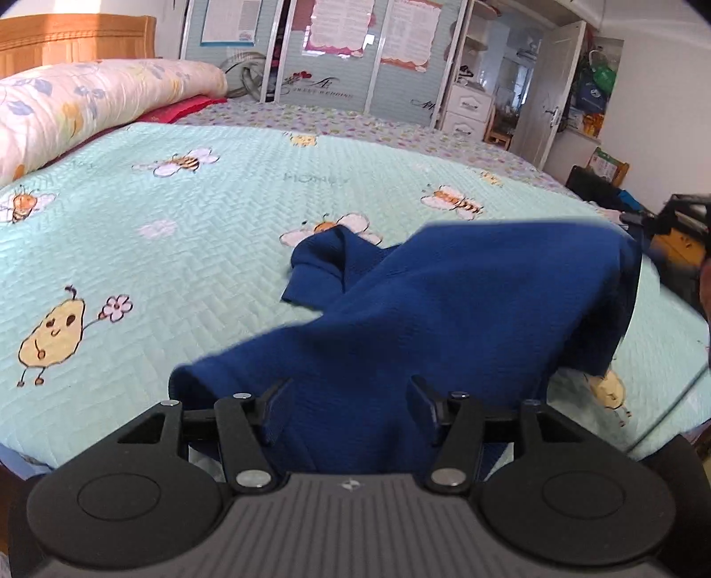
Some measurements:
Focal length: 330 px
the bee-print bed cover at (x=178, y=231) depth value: 36.6cm
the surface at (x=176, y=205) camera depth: 41.8cm
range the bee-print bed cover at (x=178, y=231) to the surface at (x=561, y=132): 323.9cm
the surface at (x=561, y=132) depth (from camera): 228.9cm
